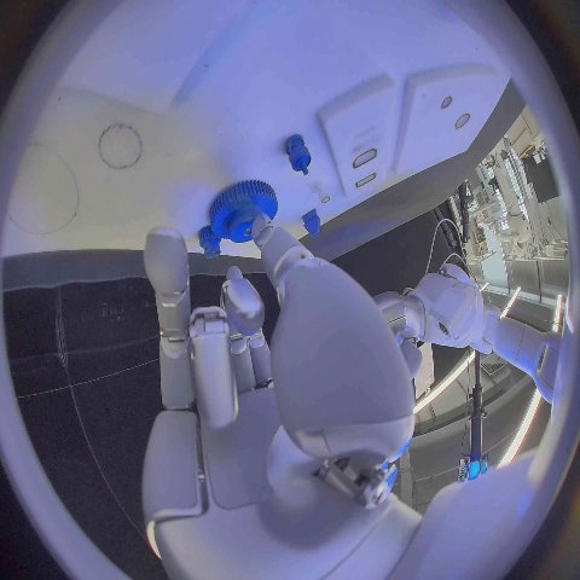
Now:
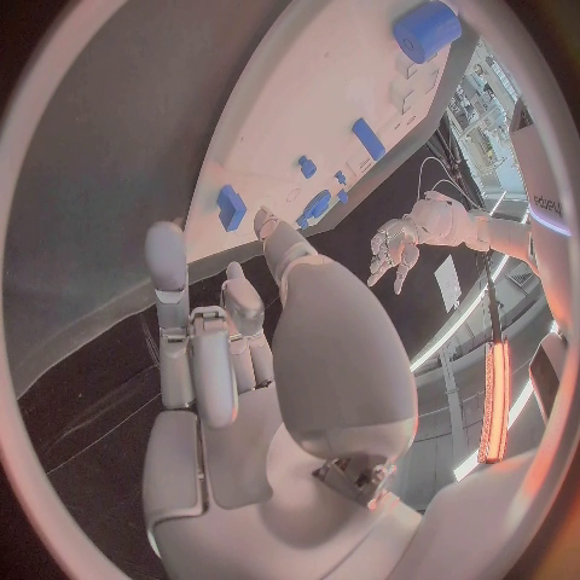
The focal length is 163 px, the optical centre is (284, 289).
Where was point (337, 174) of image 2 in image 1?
[291, 142]
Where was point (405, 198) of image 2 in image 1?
[398, 265]
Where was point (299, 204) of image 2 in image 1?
[180, 194]
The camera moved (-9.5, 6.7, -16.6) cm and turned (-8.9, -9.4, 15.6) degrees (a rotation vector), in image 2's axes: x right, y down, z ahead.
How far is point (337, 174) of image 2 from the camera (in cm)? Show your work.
Same point in image 1: (291, 142)
Lens distortion: too large to triangulate
Depth ≈ 24.3 cm
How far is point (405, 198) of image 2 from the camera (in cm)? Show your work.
Same point in image 1: (398, 265)
Lens distortion: too large to triangulate
Depth ≈ 62.4 cm
